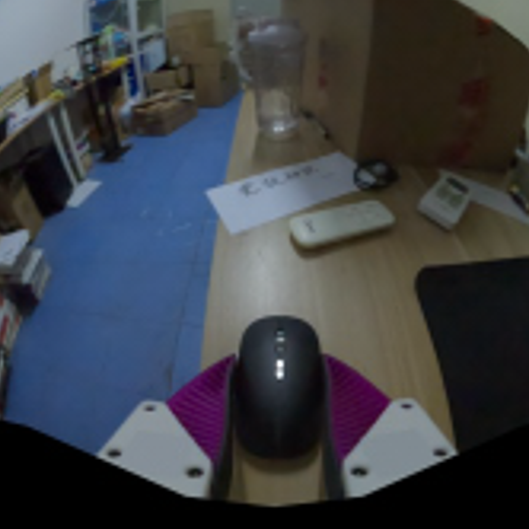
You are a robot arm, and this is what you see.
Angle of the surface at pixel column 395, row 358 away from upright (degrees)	90 deg
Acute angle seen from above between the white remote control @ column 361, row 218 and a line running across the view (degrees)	17 deg
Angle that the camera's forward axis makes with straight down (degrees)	40 deg
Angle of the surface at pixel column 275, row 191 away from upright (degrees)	89 deg
